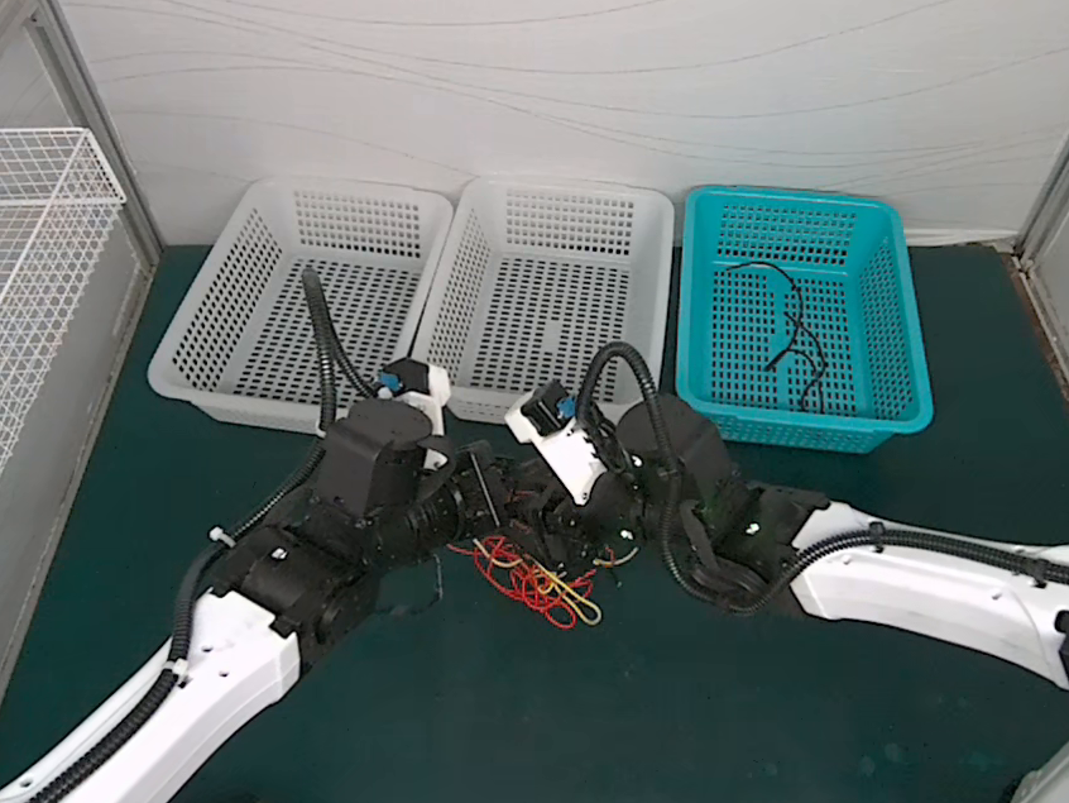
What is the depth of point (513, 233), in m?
1.224
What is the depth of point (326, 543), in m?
0.605
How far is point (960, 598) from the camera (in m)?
0.523
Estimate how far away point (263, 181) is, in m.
1.175
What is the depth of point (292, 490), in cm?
60.7
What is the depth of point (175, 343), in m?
1.020
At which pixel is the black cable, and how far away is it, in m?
(801, 326), 1.159 m
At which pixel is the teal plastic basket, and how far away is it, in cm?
(803, 315), 116.6 cm
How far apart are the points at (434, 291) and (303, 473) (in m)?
0.472
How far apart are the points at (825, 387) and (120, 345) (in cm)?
88.9
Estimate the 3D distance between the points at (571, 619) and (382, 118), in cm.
61.4
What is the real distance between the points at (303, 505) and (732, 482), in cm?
29.7
